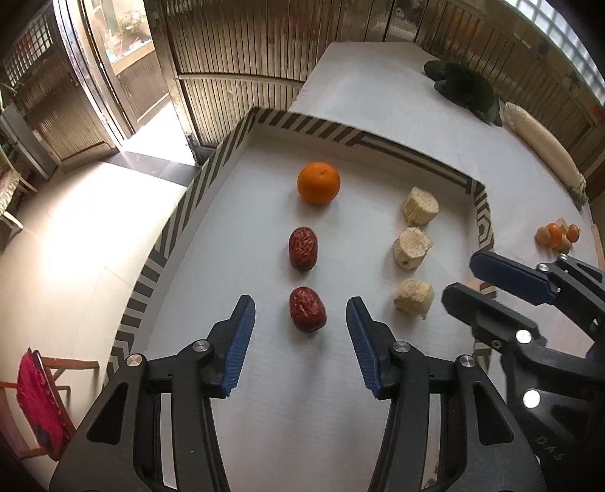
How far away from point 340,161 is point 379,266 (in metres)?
0.098

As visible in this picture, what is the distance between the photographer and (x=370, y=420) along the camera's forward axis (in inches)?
4.63

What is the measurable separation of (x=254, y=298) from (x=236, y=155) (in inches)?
4.67

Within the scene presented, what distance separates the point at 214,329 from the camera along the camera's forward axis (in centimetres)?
9.0

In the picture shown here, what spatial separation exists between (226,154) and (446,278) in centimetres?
20.0

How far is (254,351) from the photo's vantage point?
0.441 ft

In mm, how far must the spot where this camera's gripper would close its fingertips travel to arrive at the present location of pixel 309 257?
33

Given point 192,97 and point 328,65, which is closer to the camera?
point 328,65

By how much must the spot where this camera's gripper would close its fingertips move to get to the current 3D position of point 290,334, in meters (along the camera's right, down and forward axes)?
(-0.005, 0.020, 0.009)

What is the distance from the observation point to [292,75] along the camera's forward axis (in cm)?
59.4

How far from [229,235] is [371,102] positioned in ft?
0.792

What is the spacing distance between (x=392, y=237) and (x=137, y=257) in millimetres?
1178

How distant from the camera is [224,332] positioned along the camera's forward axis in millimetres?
88

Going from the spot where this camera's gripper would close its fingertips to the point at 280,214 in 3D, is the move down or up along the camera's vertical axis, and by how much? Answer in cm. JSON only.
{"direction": "up", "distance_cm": 5.9}

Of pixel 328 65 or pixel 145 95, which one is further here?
pixel 145 95

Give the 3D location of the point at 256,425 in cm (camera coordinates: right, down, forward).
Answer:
(-2.7, 11.3, 11.4)

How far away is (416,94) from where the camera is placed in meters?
0.274

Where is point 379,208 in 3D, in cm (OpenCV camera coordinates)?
(6.5, -3.1, 17.9)

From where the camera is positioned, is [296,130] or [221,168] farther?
[296,130]

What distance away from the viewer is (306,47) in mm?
488

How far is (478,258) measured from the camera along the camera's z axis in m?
0.106

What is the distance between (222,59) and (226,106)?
8.84 inches

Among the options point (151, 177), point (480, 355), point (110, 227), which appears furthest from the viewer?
point (151, 177)

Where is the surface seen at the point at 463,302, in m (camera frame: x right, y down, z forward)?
(0.077, 0.026, 0.088)

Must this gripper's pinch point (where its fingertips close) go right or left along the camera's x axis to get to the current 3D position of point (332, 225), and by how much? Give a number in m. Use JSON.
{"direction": "right", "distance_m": 0.024}

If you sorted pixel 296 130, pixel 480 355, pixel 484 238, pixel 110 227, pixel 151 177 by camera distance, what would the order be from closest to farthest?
pixel 480 355, pixel 484 238, pixel 296 130, pixel 110 227, pixel 151 177

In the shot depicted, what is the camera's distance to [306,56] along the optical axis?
1.691 feet
